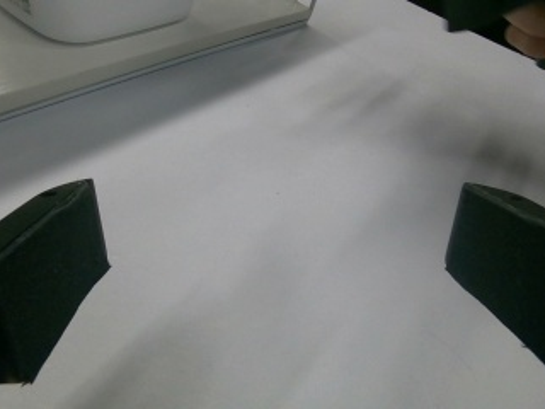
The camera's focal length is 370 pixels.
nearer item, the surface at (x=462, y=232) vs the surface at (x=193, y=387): the surface at (x=462, y=232)
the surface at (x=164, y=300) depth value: 14.1 centimetres
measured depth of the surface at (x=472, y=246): 9.1 centimetres
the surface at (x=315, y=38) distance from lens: 34.7 centimetres
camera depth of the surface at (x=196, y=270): 15.4 centimetres
